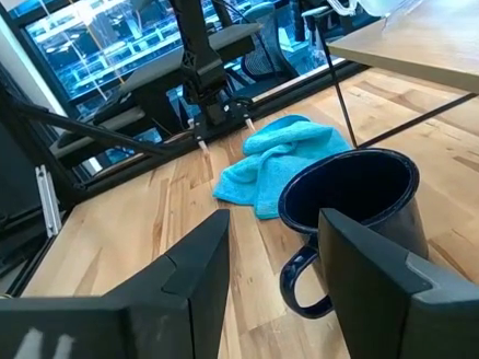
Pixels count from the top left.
Suppose the image is cut in two down the middle and only the left piece is saved. Is the black mug in the saved piece?
[a] yes
[b] no
b
In standard image coordinates, where y grows downward, which of the black mug or the handle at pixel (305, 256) has the larger y value?
[a] the black mug
[b] the handle
b
In a sideways sweep starting at the far left edge of the camera view, does the gripper line up with the black mug before or after its current spot?
[a] after
[b] before
a
With scissors working down from the picture's top, which of the handle or the black mug do they reach first?
[a] the handle
[b] the black mug
b
